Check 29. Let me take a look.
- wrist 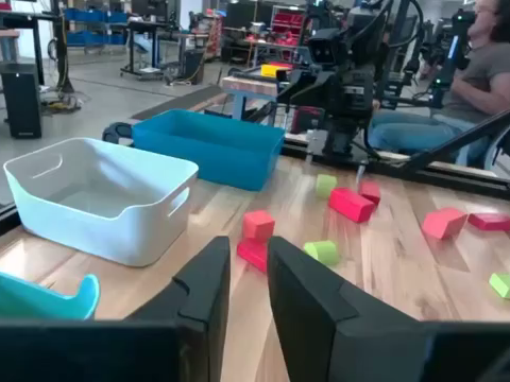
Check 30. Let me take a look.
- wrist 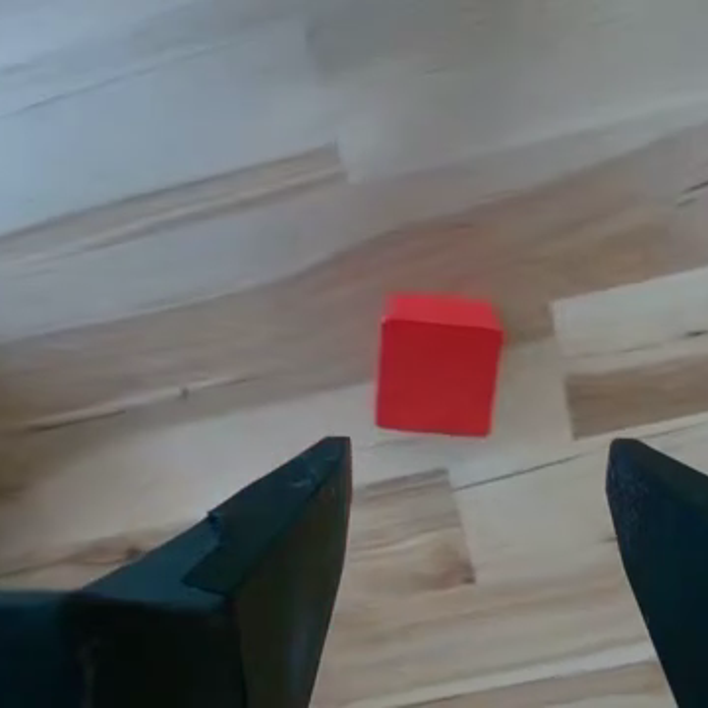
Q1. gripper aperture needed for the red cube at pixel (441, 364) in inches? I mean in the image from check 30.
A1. approx. 1.2 in

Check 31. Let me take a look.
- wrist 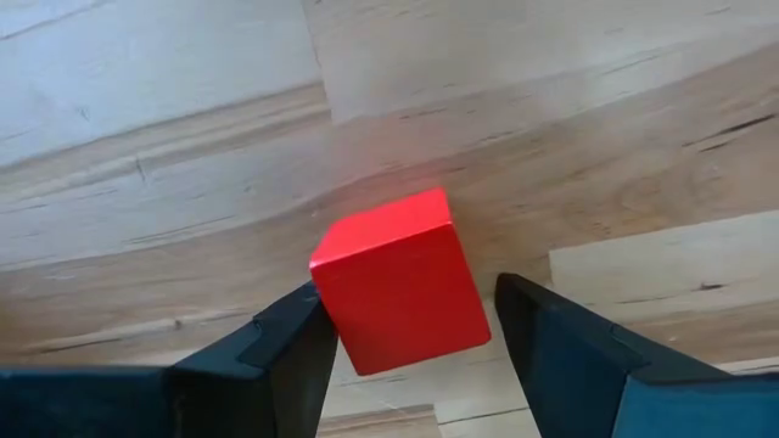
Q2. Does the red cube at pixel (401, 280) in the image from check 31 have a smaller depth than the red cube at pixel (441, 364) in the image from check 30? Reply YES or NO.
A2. YES

